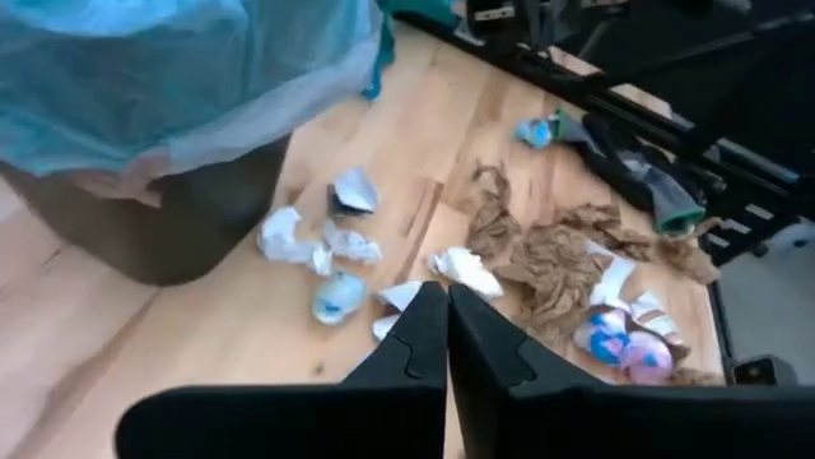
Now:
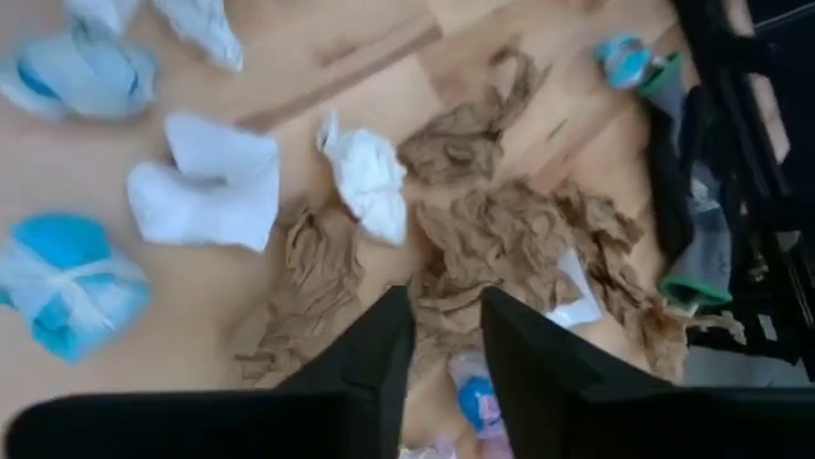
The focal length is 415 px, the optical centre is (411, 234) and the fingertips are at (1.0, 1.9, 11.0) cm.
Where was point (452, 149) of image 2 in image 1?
[492, 231]
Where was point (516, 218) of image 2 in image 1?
[547, 244]
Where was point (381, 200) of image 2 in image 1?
[481, 277]
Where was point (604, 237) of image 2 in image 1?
[600, 224]
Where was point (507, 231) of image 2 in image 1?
[548, 253]
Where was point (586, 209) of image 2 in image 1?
[579, 216]
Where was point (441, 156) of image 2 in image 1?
[489, 238]
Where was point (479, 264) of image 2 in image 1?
[548, 275]
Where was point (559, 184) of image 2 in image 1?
[554, 213]
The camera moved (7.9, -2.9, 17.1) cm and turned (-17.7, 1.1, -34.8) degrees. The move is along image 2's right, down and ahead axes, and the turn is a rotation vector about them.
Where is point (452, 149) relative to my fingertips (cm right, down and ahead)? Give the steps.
Match in image 1: (492, 231)
Lens distortion: small
Corrected for the turn = (492, 231) rotated by (17.7, -1.1, 34.8) degrees = (512, 154)
Shift in x = 512 - 452 = 60 px
Pixels from centre = 512 - 411 = 101 px
Depth = (focal length * move right - pixels from centre * move ahead) / shift = (415 * 7.9 - 101 * 17.1) / 60 = (3278.5 - 1727.1) / 60 = 1551.4 / 60 = 25.9 cm
Right of the camera = (x - centre x) * depth / focal length = (452 - 411) * 25.9 / 415 = 2.6 cm
Down from the camera = (y - centre y) * depth / focal length = (149 - 234) * 25.9 / 415 = -5.3 cm
Offset = (right, down, depth) - fingertips = (2.6, -5.3, 25.9) - (1.0, 1.9, 11.0) = (1.6, -7.2, 14.9) cm
Between the fingers? no
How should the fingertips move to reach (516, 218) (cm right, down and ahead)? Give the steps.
Match in image 1: (547, 244)
Lens distortion: small
Corrected for the turn = (547, 244) rotated by (17.7, -1.1, 34.8) degrees = (548, 197)
Shift in x = 548 - 516 = 32 px
Pixels from centre = 548 - 411 = 137 px
Depth = (focal length * move right - pixels from centre * move ahead) / shift = (415 * 7.9 - 137 * 17.1) / 32 = (3278.5 - 2342.7) / 32 = 935.8 / 32 = 29.2 cm
Right of the camera = (x - centre x) * depth / focal length = (516 - 411) * 29.2 / 415 = 7.4 cm
Down from the camera = (y - centre y) * depth / focal length = (218 - 234) * 29.2 / 415 = -1.1 cm
Offset = (right, down, depth) - fingertips = (7.4, -1.1, 29.2) - (1.0, 1.9, 11.0) = (6.4, -3.0, 18.2) cm
Between the fingers? no
